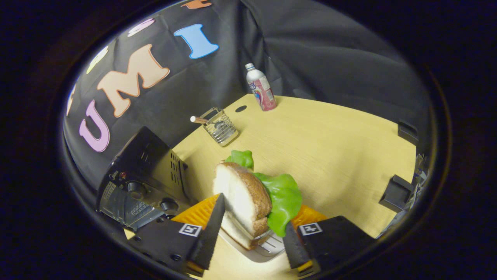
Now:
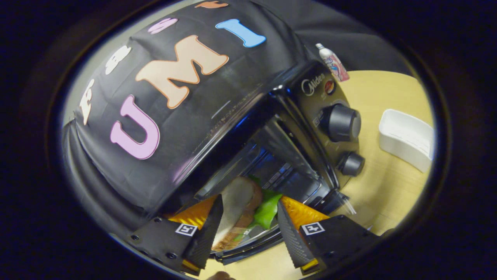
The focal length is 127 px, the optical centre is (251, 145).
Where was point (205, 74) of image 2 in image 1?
[145, 87]
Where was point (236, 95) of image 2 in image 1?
[168, 108]
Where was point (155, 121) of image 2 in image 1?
[106, 124]
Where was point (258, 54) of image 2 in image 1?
[201, 66]
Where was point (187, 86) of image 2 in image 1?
[130, 99]
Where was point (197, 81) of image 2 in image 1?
[137, 94]
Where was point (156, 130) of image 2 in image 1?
[107, 131]
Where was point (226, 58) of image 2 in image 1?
[167, 71]
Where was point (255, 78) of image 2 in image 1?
[188, 92]
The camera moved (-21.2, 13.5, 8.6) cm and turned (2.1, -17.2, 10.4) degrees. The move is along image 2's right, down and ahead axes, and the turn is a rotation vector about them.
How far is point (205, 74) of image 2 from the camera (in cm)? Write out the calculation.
Match in image 1: (145, 87)
Lens distortion: too large to triangulate
Estimated depth: about 44.5 cm
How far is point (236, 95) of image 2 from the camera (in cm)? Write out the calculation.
Match in image 1: (168, 108)
Lens distortion: too large to triangulate
Estimated depth: about 53.4 cm
